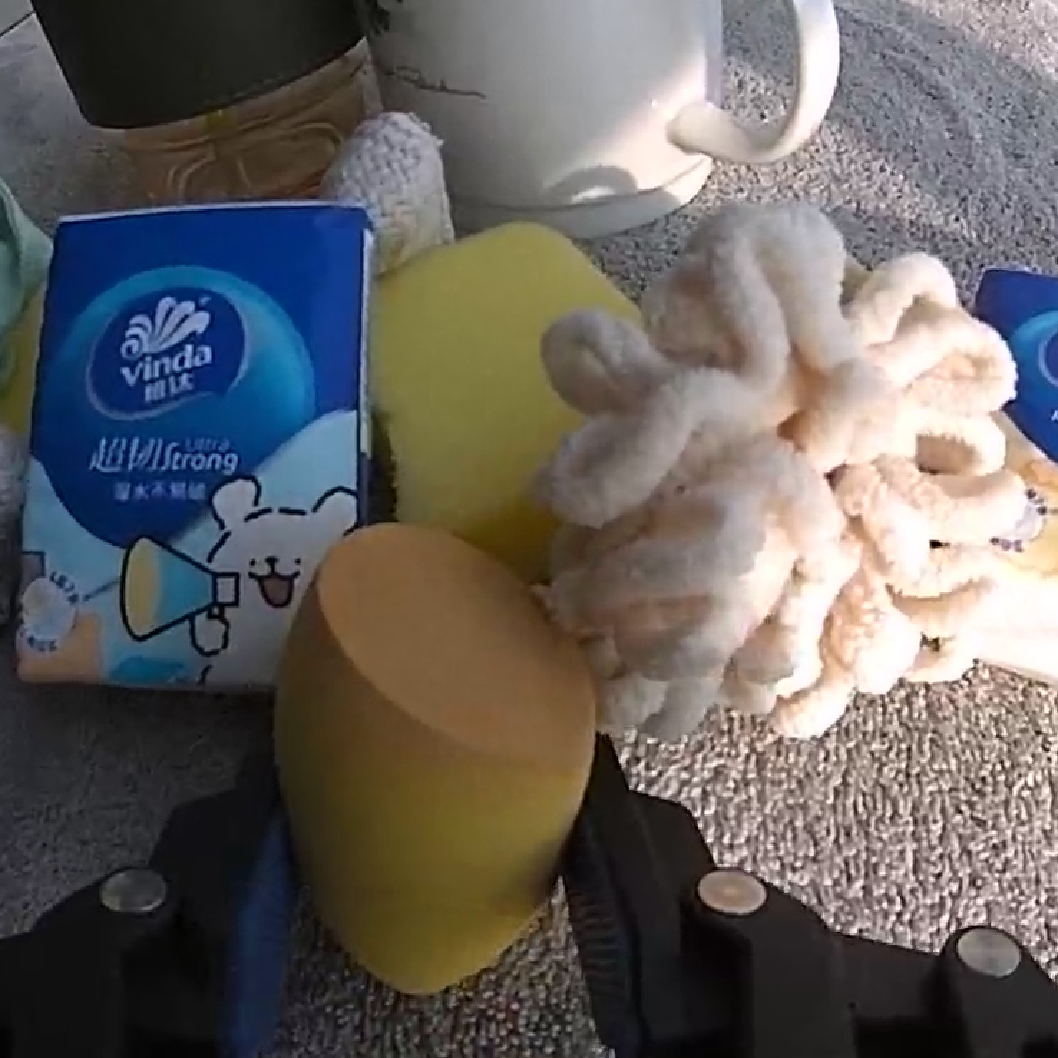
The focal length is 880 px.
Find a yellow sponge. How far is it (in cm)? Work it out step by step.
Position in the image: (435, 711)
Edge pixels: (276, 716), (577, 810)
Size in pixels = sqrt((577 - 276)^2 + (810 - 716)^2) = 315 px
True size ≈ 3.4 cm
Depth = focal length * true size / size in pixels = 880 * 3.4 / 315 = 9.5 cm
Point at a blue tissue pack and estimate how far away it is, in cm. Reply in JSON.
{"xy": [195, 478], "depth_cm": 12.2}
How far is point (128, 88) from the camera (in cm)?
19.4
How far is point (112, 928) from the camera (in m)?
0.07
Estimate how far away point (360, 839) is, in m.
0.09
